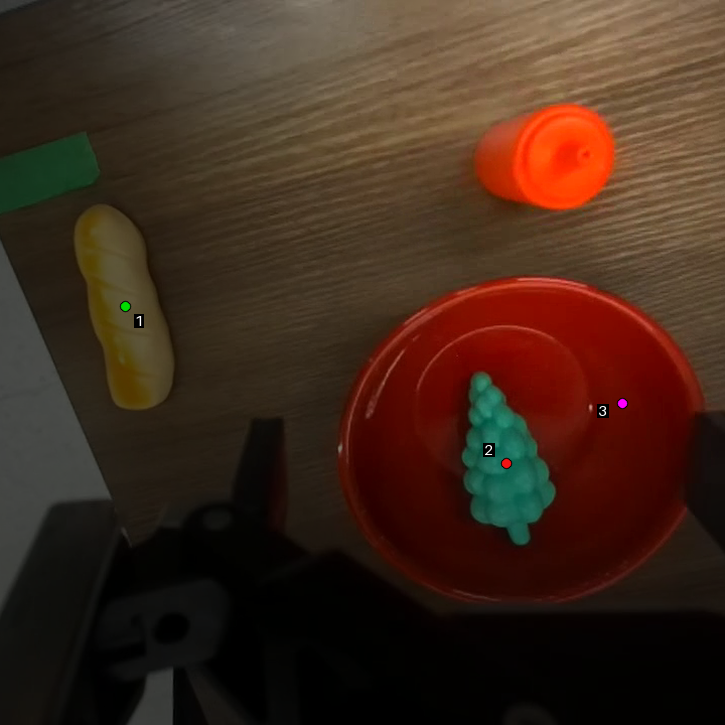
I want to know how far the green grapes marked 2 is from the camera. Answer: Around 36.2cm.
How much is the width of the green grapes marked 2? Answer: Around 3.7cm.
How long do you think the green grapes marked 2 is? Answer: Around 9.4cm.
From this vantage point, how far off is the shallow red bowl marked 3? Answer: Around 36.5cm.
